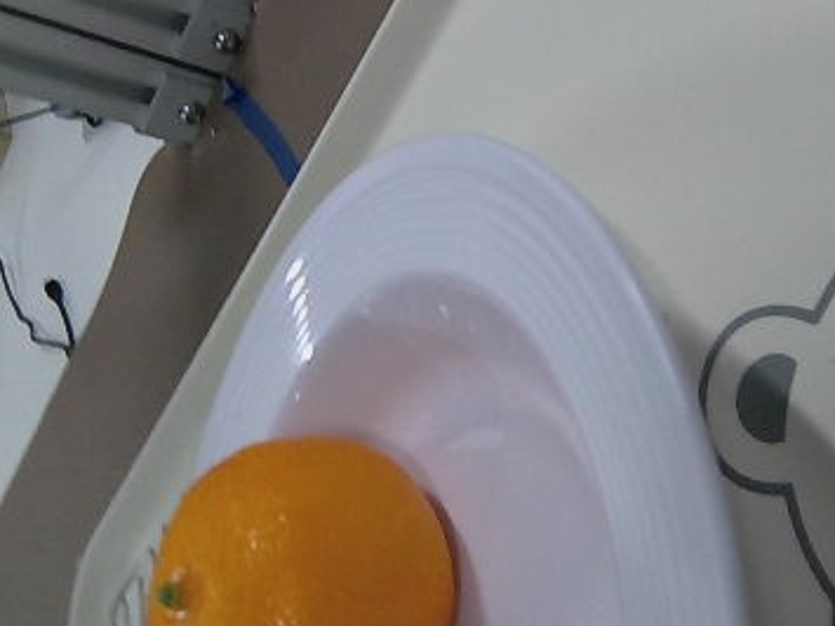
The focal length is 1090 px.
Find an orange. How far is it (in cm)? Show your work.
Position in the image: (304, 591)
Edges: (149, 604), (455, 604)
Size in pixels = 455 - 149 = 306 px
True size ≈ 5.8 cm
Depth = focal length × true size / size in pixels = 1090 × 5.8 / 306 = 20.7 cm
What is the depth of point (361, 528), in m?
0.205
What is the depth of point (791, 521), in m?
0.186
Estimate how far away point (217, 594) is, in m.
0.194
